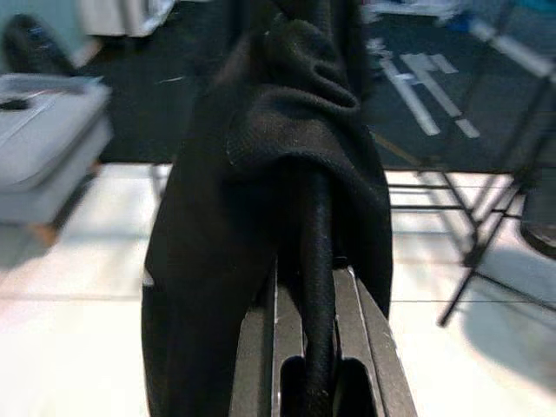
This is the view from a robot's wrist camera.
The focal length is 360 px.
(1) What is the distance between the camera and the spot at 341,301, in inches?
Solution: Around 2.9 inches.
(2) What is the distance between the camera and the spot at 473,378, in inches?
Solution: Around 33.5 inches.
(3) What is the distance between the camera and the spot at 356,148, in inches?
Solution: Around 3.5 inches.
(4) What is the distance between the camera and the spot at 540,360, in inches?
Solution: Around 34.8 inches.
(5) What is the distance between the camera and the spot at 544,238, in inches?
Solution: Around 30.8 inches.
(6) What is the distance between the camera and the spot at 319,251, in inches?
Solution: Around 2.9 inches.
